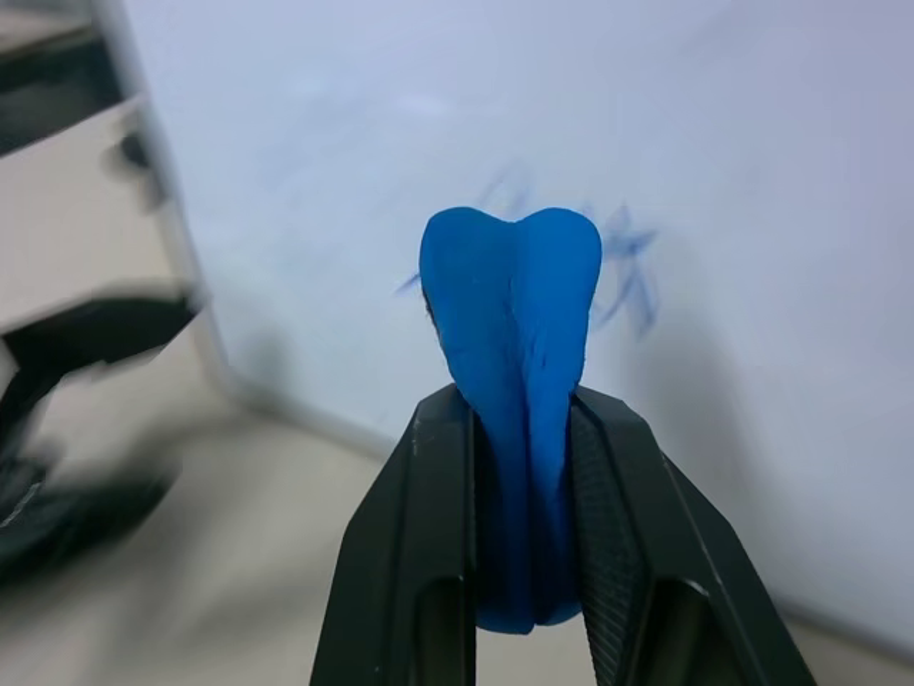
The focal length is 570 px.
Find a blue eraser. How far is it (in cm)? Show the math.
Position in the image: (511, 356)
Opposite edges: (510, 222), (510, 632)
Apparent size = 632 - 222 = 410 px
Actual size ≈ 6.4 cm
Depth = focal length · actual size / apparent size = 570 · 6.4 / 410 = 8.9 cm
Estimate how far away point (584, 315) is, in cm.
9.0
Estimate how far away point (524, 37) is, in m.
0.127
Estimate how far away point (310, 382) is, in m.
0.236
